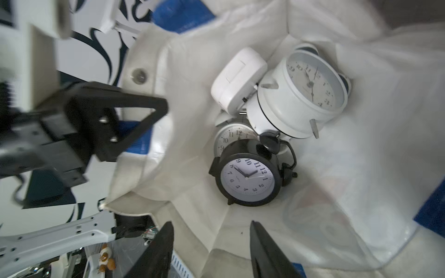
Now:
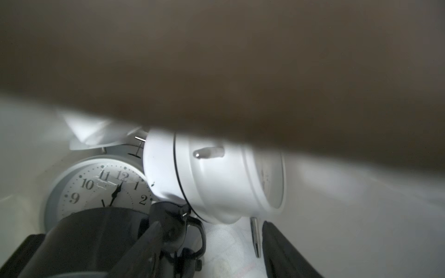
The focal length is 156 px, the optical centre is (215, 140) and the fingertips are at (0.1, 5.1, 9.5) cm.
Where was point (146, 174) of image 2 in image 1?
[250, 124]
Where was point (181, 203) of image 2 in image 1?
[274, 131]
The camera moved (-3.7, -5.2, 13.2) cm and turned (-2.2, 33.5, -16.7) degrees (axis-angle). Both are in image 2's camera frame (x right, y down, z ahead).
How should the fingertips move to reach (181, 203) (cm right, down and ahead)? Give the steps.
Same point in image 1: (274, 131)
Lens distortion: small, but non-square pixels can throw off triangulation
Estimated depth ≈ 13.2 cm
Right of the camera ≈ -2.9 cm
Down from the camera ≈ 5.0 cm
From the fingertips = (right, down, depth) − fingertips = (-2.9, 5.0, 13.2) − (0.1, 5.1, 9.5) = (-3.0, -0.1, 3.7) cm
Would the fingertips close on that exact spot? no
